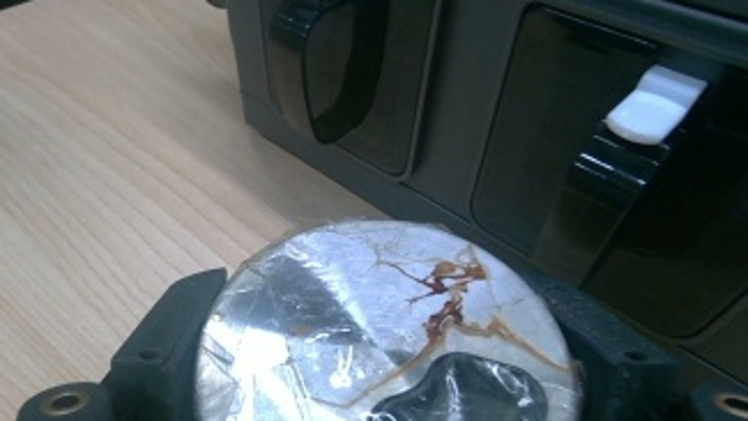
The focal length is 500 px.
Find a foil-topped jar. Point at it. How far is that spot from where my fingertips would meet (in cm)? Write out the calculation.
Where the fingertips would meet: at (360, 310), depth: about 11.2 cm
Foil-topped jar: at (387, 378), depth: about 6.0 cm
Ahead = object depth - fingertip depth = 6.0 - 11.2 = -5.2 cm
Right of the fingertips: about -0.1 cm
Down from the fingertips: about 0.4 cm
Straight-line distance = sqrt(ahead^2 + right^2 + down^2) = sqrt((-5.2)^2 + (-0.1)^2 + 0.4^2) = 5.2 cm
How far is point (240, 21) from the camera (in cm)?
22.0
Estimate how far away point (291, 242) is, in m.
0.075
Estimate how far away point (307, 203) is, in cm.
24.9
